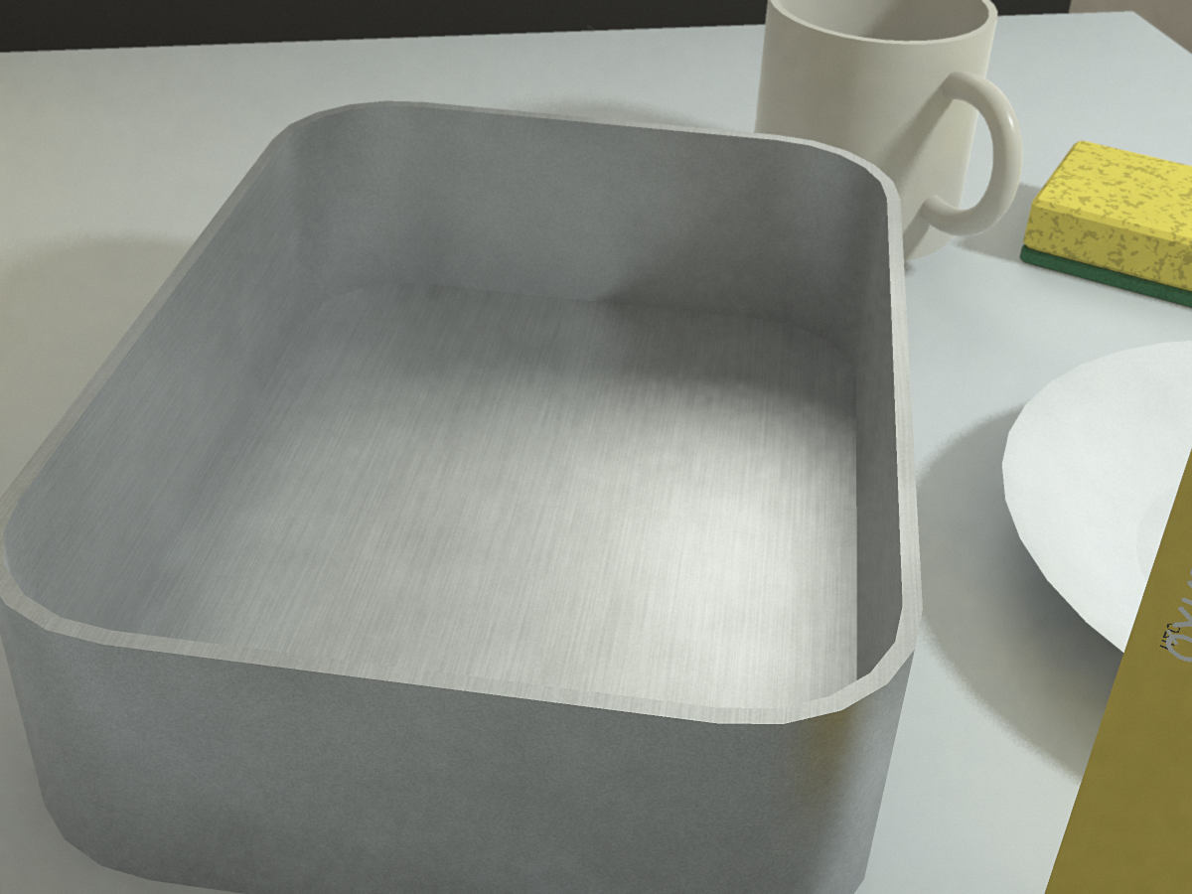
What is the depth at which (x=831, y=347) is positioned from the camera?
516mm

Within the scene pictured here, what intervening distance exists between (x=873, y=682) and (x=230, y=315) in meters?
0.238

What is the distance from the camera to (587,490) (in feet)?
1.463

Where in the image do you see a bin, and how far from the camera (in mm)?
(487,505), 438 mm

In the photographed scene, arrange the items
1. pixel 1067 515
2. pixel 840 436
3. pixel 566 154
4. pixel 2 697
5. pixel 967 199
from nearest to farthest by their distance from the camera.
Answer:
pixel 2 697 → pixel 1067 515 → pixel 840 436 → pixel 566 154 → pixel 967 199

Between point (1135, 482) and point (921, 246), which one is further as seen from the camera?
point (921, 246)

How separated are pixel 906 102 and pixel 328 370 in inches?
8.78

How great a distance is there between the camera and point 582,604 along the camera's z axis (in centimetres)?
40.5

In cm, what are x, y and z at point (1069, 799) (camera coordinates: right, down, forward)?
(11.2, 8.4, 36.0)

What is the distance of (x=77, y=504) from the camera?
1.163ft

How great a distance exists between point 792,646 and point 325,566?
12.8cm

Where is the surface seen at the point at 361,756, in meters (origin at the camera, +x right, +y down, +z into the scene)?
(-0.046, 0.061, 0.298)

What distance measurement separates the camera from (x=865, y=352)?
0.475m

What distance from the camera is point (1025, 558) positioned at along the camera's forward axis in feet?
1.420

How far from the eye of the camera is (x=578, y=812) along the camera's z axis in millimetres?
299

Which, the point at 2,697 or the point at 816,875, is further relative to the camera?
the point at 2,697

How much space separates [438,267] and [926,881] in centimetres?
28.6

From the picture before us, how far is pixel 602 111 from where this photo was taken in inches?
26.69
